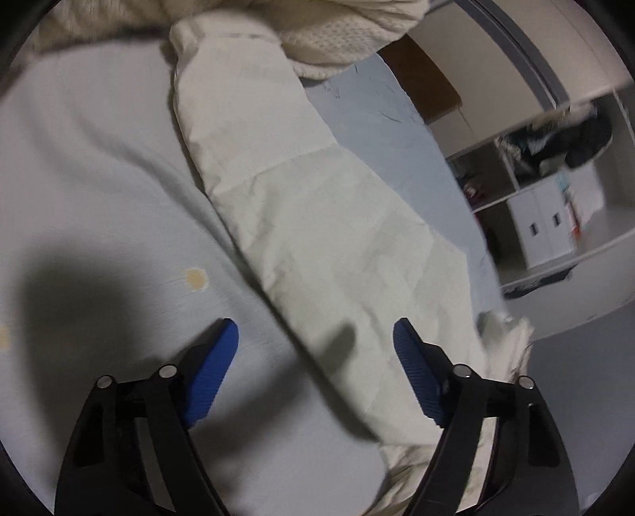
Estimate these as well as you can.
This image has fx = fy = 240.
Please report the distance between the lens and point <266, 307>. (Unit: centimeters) 14
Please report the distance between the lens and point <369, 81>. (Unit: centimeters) 54
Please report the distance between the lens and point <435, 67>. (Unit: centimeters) 66
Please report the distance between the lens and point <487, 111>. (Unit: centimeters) 91
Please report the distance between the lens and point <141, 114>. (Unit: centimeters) 11
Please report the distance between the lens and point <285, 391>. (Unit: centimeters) 13
